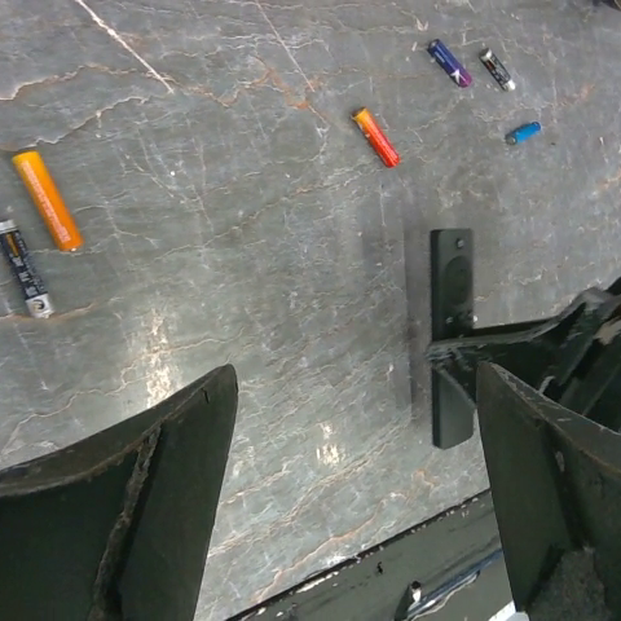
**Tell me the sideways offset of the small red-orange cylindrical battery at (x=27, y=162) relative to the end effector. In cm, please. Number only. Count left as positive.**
13.8

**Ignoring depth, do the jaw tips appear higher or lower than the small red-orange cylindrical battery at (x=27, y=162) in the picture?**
lower

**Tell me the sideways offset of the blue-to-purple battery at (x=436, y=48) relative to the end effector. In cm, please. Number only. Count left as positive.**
-5.8

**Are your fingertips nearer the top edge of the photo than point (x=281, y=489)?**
yes

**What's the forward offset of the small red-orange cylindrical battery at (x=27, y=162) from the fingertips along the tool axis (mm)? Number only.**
103

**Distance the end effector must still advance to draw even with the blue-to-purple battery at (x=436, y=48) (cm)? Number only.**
30.3

